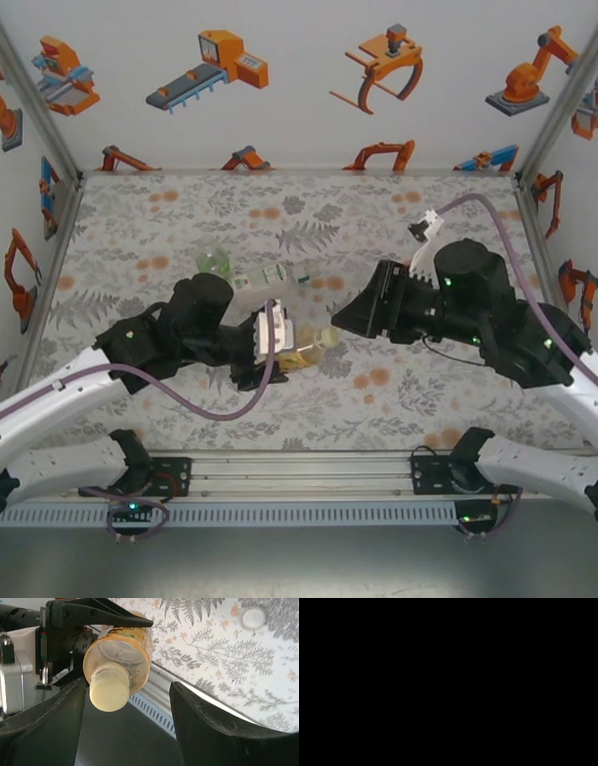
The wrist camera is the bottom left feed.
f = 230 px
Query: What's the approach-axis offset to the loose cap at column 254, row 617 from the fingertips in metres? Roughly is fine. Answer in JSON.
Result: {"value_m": 0.22}
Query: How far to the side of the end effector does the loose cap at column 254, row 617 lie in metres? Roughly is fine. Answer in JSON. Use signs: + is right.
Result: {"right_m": 0.21}
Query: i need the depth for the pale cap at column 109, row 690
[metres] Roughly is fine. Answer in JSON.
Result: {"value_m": 0.16}
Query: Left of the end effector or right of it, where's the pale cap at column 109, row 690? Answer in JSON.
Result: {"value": "left"}
